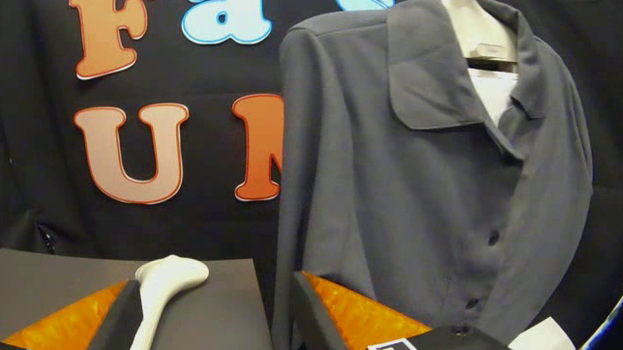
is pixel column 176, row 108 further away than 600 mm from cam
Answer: yes
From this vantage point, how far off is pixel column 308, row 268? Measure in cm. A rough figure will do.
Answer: 23 cm
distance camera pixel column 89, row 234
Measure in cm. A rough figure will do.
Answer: 89 cm
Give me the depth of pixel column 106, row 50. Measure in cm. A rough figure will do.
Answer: 69 cm
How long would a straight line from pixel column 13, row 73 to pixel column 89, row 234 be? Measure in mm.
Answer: 700 mm
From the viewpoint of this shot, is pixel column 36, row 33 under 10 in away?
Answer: no
